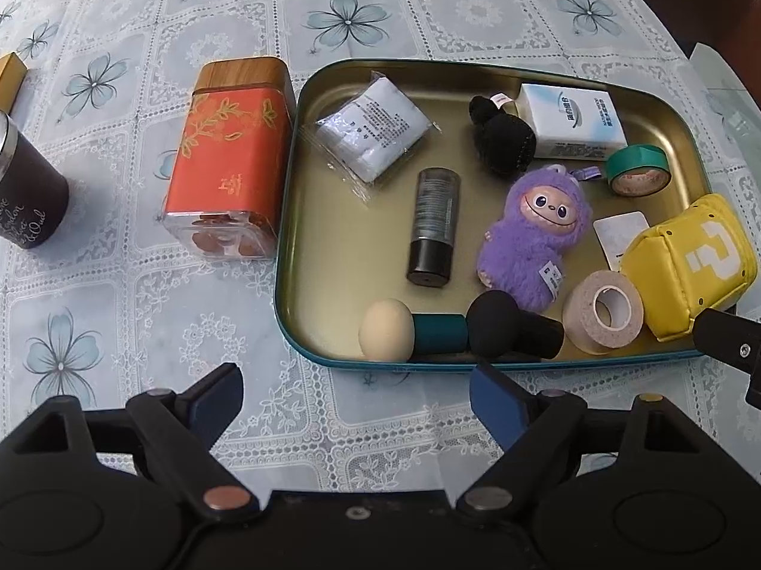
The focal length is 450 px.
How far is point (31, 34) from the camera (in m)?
0.405
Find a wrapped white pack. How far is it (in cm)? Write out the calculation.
Pixel: (373, 126)
Edges: (347, 101), (399, 158)
Span in the image = sqrt((399 - 347)**2 + (158 - 101)**2) = 77 px
True span ~ 5.1 cm
Distance = focal length * true span / span in the image = 450 * 5.1 / 77 = 29.8 cm
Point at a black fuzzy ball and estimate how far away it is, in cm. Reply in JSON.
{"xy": [502, 135], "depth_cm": 27.3}
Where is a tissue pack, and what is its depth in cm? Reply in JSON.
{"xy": [574, 121], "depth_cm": 27.9}
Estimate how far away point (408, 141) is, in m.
0.287
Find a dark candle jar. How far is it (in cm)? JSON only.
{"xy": [0, 189], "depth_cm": 23.0}
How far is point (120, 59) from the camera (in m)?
0.364
